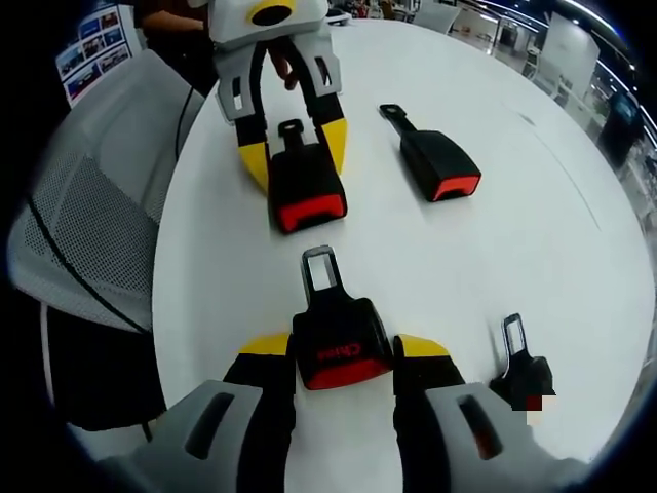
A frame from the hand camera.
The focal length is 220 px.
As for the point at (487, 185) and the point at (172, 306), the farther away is the point at (487, 185).
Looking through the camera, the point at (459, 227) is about 15.9 cm away.
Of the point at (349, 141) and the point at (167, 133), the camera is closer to the point at (349, 141).
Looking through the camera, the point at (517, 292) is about 13.0 cm away.
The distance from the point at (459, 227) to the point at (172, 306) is 24.9 cm.
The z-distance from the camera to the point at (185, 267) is 15.5 cm.
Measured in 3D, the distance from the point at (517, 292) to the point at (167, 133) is 52.4 cm.
